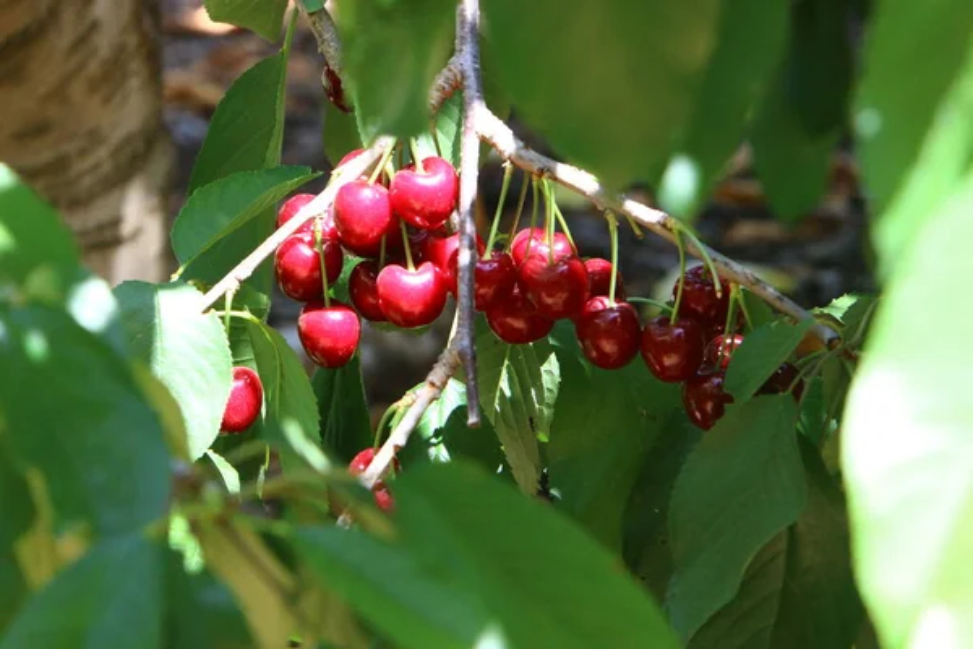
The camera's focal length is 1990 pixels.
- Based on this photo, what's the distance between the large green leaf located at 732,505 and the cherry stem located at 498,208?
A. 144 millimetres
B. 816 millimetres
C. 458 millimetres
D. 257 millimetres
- A
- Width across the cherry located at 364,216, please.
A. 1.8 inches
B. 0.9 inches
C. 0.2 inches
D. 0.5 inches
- B
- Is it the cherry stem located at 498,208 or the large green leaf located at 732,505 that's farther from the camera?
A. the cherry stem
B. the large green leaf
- A
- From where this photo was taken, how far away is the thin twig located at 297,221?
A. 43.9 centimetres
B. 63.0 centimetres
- B
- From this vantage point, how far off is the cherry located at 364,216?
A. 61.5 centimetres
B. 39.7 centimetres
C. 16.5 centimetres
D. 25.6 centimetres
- A
